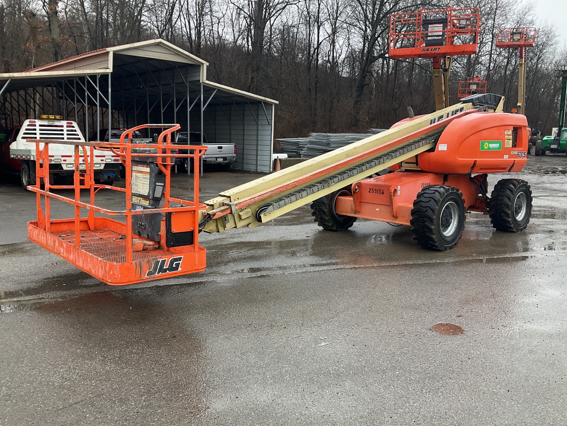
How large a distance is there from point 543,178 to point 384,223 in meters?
16.8

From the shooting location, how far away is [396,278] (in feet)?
22.5

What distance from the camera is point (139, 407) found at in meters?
3.56

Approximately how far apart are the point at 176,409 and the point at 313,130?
33.9 metres

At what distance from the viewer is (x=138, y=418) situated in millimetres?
3423

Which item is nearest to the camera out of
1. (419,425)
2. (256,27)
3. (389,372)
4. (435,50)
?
(419,425)

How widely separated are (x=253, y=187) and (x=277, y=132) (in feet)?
92.3

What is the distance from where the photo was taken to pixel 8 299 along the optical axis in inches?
224

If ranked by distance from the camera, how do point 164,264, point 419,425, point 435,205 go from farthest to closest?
point 435,205, point 164,264, point 419,425

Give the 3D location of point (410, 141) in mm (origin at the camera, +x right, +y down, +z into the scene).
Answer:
(2145, -1199, 8680)

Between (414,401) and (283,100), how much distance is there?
114ft

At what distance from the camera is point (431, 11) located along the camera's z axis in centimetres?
1792

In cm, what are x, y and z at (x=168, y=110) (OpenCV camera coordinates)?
(-639, -567, 2867)

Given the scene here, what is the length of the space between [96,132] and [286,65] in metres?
18.7

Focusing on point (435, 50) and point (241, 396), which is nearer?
point (241, 396)

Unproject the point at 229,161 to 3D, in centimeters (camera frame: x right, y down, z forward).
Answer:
(-241, -230, 2296)

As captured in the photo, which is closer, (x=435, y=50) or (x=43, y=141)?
(x=43, y=141)

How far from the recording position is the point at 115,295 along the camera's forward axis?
5.90 metres

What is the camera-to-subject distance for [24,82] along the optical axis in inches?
761

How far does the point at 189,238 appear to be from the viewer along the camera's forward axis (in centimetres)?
548

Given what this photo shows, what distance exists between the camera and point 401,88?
43.1 meters

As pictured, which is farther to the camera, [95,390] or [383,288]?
[383,288]

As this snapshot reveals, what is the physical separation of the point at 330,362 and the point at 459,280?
3223 mm
